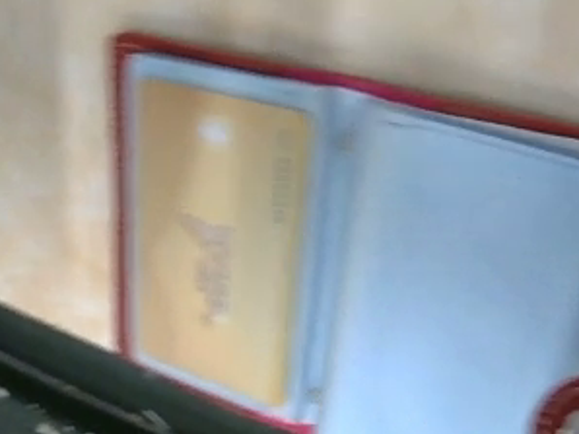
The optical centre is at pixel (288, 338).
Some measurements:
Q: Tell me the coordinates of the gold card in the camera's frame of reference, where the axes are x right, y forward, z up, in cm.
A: (-1.7, 22.1, 4.8)
